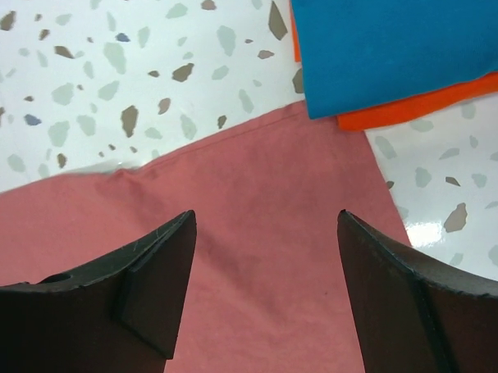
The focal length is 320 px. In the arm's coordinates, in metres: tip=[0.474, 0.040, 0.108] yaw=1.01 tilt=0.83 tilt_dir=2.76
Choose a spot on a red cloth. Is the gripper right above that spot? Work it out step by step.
Red cloth: at (267, 184)
Spot straight below the gripper: (291, 197)
Gap right in the image: about -0.018 m
Gap up in the image: about 0.009 m
Image right, in the arm's axes = (cos(yaw), sin(yaw)) = (cos(1.01), sin(1.01)) = (0.532, 0.847)
Image up, in the arm's axes = (-sin(yaw), cos(yaw)) = (-0.847, 0.532)
Move = gap right * image right + gap up * image up = -0.018 * (0.532, 0.847) + 0.009 * (-0.847, 0.532) = (-0.017, -0.010) m
Target = tip + move = (0.474, 0.040) + (-0.017, -0.010) = (0.457, 0.030) m
Distance to move = sqrt((-0.017)^2 + (-0.010)^2) = 0.01972 m
Lined up (within 0.02 m)? 0.01972 < 0.02, so yes
